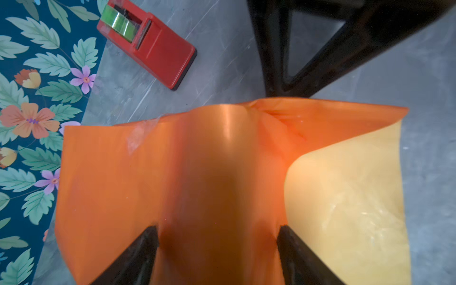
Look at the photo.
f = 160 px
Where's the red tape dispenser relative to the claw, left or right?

left

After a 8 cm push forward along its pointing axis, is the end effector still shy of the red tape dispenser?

yes

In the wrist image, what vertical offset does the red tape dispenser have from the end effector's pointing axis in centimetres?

up 12.2 cm

